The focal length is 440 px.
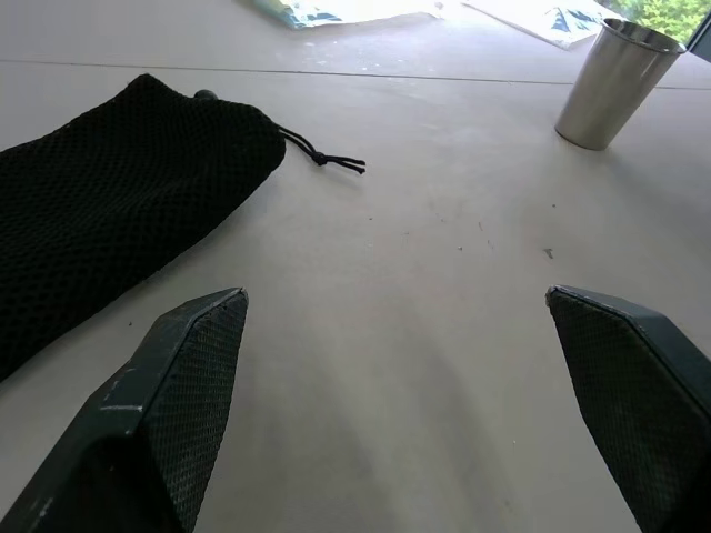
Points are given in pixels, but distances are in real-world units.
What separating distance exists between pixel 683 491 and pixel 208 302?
8.3cm

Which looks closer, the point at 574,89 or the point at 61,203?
the point at 61,203

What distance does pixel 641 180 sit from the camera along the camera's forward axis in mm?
318

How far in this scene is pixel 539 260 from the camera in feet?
0.722

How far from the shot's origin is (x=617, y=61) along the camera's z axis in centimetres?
29.9

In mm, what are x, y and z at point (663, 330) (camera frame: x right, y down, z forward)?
(50, 10, 71)

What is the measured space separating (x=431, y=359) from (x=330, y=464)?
55 mm

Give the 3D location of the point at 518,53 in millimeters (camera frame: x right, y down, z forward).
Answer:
(174, -232, 464)

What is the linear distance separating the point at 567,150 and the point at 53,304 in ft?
1.080

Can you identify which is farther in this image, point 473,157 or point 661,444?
point 473,157

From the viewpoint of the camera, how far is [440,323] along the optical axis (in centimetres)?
17.5

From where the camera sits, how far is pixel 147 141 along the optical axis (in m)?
0.189

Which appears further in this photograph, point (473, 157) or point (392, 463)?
point (473, 157)

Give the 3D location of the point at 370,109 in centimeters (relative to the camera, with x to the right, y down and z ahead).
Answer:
(1.0, -10.7, 29.0)

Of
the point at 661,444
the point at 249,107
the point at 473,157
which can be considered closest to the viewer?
the point at 661,444

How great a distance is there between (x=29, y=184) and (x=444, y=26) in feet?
1.442

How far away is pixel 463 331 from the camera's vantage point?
0.573 ft

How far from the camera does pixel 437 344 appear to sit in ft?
0.549

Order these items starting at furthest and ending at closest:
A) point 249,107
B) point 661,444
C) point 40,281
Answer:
point 249,107, point 40,281, point 661,444

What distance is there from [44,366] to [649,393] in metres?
0.146

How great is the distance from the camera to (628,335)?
7.3cm

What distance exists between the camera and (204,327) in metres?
0.078

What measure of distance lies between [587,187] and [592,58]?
4.09 inches
